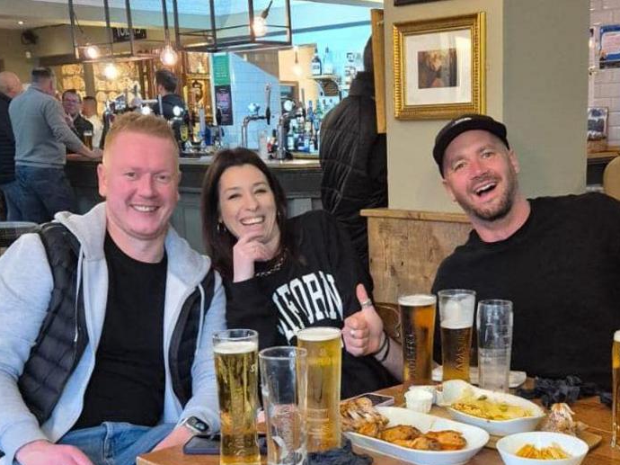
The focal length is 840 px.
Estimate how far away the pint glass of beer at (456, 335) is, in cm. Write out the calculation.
Opposite edges: (456, 289), (456, 379)
True span ~ 19.5 cm
Span in pixels = 379 - 289 = 90 px
Depth = focal length * true span / span in pixels = 840 * 19.5 / 90 = 182.0 cm
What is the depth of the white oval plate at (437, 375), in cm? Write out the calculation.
Opposite edges: (431, 372), (526, 379)
True span ~ 21.4 cm
Span in pixels = sqrt((526 - 431)**2 + (379 - 372)**2) = 95 px
Depth = focal length * true span / span in pixels = 840 * 21.4 / 95 = 189.2 cm
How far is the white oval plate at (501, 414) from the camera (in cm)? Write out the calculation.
Opposite edges: (451, 401), (538, 426)
True span ~ 16.5 cm
Span in pixels = sqrt((538 - 451)**2 + (426 - 401)**2) = 91 px
Depth = focal length * true span / span in pixels = 840 * 16.5 / 91 = 152.3 cm
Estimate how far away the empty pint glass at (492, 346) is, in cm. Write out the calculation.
Opposite edges: (494, 299), (494, 391)
True span ~ 19.4 cm
Span in pixels = 391 - 299 = 92 px
Depth = focal length * true span / span in pixels = 840 * 19.4 / 92 = 177.1 cm
